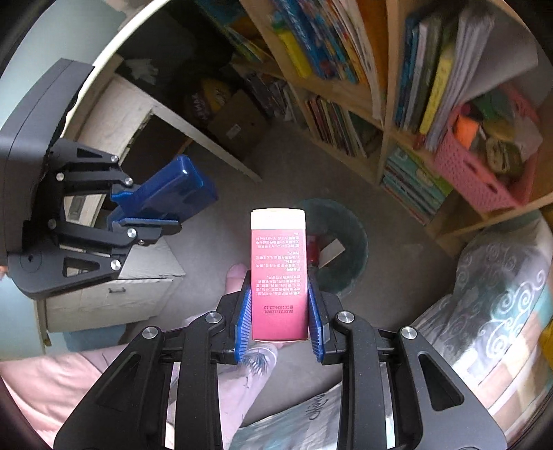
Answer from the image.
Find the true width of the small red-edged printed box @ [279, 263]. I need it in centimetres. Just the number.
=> 2.7
